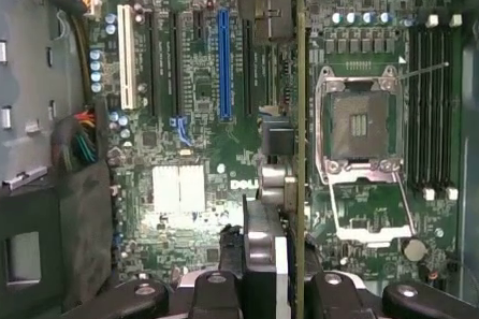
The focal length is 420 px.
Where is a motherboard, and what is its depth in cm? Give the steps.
Pixel: (185, 78)
Endpoints: (109, 131), (459, 99)
Size in the image = sqrt((459 - 109)**2 + (131 - 99)**2) = 351 px
Actual size ~ 30.5 cm
Distance from the camera = focal length * actual size / size in the image = 420 * 30.5 / 351 = 36.5 cm
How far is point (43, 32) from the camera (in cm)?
29.6
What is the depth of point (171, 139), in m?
0.366
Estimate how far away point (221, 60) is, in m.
0.352
